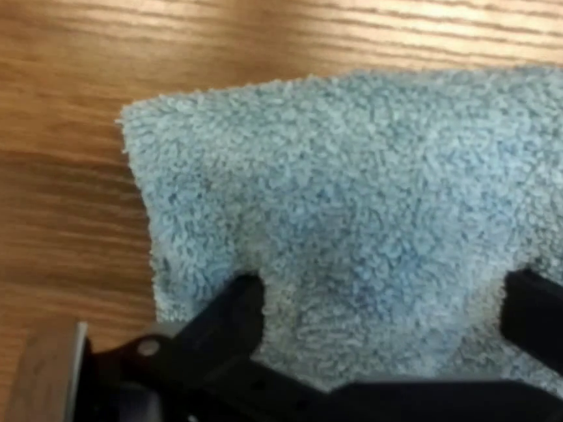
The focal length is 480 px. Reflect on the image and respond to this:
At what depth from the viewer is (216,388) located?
85 mm

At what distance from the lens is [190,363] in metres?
0.096

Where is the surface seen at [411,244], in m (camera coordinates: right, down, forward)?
(0.036, 0.009, 0.130)

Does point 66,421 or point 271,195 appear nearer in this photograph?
point 66,421

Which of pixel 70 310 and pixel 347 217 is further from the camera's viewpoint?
pixel 70 310

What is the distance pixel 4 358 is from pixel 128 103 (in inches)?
3.64

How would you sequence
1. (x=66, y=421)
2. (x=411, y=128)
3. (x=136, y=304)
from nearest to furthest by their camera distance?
1. (x=66, y=421)
2. (x=411, y=128)
3. (x=136, y=304)

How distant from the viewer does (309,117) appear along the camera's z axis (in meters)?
0.125

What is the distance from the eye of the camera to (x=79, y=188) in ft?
0.487

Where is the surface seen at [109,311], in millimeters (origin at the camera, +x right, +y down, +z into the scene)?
(-55, 32, 155)

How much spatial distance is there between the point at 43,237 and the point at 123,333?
3.9cm

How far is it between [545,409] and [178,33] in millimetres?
129

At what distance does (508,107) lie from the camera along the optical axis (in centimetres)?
12.2

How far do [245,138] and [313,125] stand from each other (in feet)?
0.059

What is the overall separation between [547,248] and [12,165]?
0.519 ft

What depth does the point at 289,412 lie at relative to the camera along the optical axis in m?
0.078

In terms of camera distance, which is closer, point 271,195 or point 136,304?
point 271,195

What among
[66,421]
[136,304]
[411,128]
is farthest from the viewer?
[136,304]

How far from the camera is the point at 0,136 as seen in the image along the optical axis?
146 millimetres

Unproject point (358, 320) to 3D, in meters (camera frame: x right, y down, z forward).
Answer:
(0.023, 0.032, 0.138)

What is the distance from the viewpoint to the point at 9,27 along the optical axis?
0.141 meters

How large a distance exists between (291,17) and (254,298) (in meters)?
0.079

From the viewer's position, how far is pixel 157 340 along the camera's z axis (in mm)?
106
